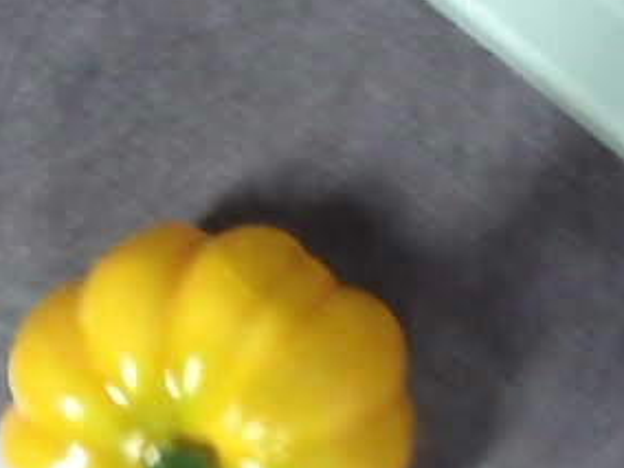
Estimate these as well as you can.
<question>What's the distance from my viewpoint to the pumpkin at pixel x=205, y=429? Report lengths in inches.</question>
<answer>Around 6.9 inches.</answer>
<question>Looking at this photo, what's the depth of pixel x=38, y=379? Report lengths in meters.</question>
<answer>Pixel x=38, y=379 sits about 0.185 meters away.</answer>
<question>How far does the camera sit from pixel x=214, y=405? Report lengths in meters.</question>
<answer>Looks like 0.174 meters.</answer>
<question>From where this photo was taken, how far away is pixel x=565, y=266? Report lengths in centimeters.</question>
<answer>Looks like 20.9 centimeters.</answer>
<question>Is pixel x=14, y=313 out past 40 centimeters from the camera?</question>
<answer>Nope</answer>
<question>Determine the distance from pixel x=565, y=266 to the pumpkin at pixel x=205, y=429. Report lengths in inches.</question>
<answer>Roughly 3.3 inches.</answer>
